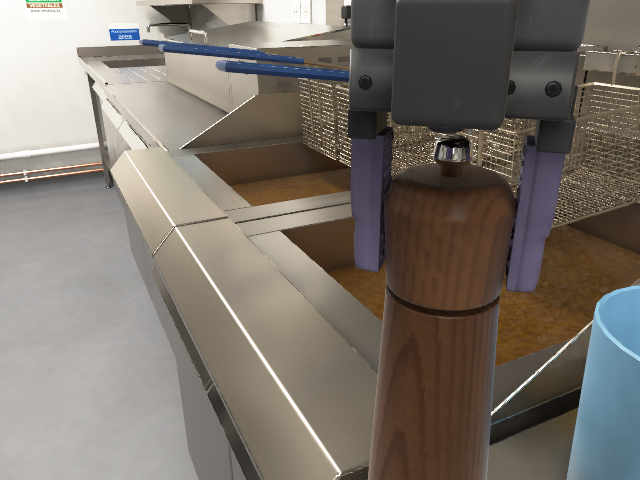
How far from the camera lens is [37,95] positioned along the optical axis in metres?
3.500

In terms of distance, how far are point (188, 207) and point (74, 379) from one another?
1.393 meters

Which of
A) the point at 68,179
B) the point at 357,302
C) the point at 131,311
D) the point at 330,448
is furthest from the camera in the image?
the point at 68,179

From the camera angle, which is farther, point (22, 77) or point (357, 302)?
point (22, 77)

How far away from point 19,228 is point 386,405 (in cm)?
340.4

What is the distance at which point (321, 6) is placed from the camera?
6.362 feet

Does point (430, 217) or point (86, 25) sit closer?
point (430, 217)

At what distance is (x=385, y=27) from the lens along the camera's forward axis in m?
0.168

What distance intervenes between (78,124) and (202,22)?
1.122m

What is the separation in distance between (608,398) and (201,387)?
829 mm

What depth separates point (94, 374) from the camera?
6.154 feet

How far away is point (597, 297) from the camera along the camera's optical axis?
67.6 centimetres

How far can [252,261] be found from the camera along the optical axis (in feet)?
1.912

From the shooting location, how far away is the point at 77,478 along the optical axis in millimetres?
1461

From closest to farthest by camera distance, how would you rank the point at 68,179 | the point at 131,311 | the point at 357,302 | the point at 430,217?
the point at 430,217 → the point at 357,302 → the point at 131,311 → the point at 68,179

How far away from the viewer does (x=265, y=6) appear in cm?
240.0

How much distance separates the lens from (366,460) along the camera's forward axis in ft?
1.071

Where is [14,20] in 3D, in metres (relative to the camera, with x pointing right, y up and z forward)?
(-1.870, 1.344, 3.305)

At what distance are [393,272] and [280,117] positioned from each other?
39.31 inches

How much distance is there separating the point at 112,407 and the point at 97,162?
2490 millimetres

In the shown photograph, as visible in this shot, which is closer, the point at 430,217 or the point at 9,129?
the point at 430,217

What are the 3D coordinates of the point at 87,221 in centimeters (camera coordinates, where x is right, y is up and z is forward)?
(-138.9, 11.0, 322.5)

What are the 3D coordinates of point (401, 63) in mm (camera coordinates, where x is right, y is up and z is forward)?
(23, 49, 151)
